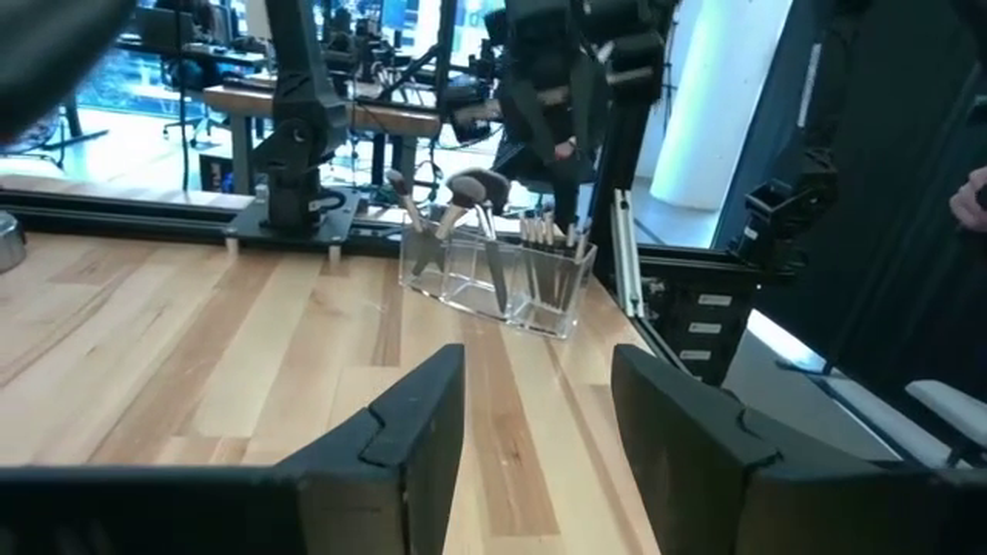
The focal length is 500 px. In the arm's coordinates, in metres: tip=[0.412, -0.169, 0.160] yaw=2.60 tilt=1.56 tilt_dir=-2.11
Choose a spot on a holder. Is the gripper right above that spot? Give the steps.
Holder: pixel (505, 282)
Spot straight below the gripper: below the image
Gap right in the image: about 0.008 m
Gap up in the image: about 0.354 m
Image right, in the arm's axes = (cos(yaw), sin(yaw)) = (cos(2.60), sin(2.60)) = (-0.857, 0.516)
Image up, in the arm's axes = (-sin(yaw), cos(yaw)) = (-0.516, -0.857)
Move = gap right * image right + gap up * image up = 0.008 * (-0.857, 0.516) + 0.354 * (-0.516, -0.857) = (-0.190, -0.299) m
Target = tip + move = (0.412, -0.169) + (-0.190, -0.299) = (0.222, -0.468) m
Length of the move = sqrt((-0.190)^2 + (-0.299)^2) = 0.354 m
Lined up (within 0.02 m)? 0.354 >= 0.02, so no
